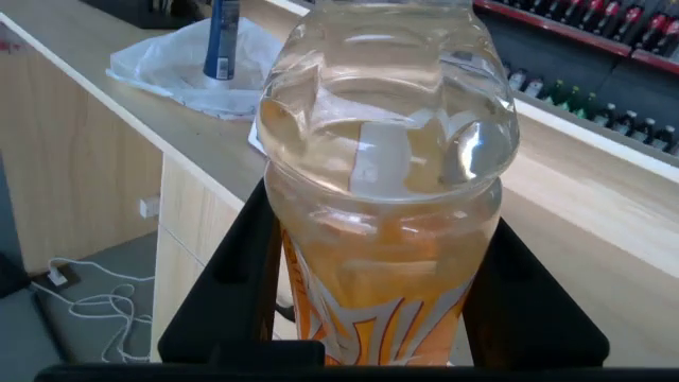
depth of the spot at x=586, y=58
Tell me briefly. Around 1641 mm.
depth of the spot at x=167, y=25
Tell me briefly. Around 930 mm.
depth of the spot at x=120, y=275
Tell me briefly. Around 1362 mm.
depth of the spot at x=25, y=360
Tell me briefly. Around 1058 mm.
